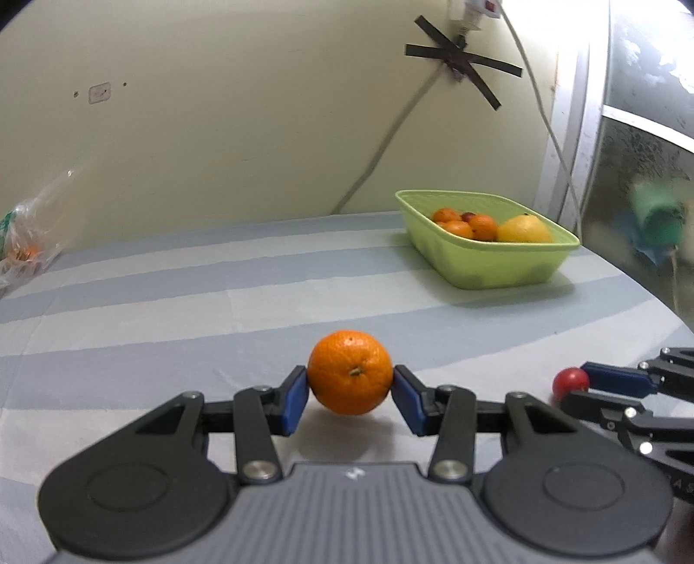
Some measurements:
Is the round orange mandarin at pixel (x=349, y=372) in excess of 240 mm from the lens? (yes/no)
no

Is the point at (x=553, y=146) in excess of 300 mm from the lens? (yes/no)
yes

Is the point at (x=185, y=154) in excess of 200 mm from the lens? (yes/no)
yes

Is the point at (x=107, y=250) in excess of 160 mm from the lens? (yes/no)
yes

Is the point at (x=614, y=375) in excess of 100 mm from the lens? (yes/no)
yes

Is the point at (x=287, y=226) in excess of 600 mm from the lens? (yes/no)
no

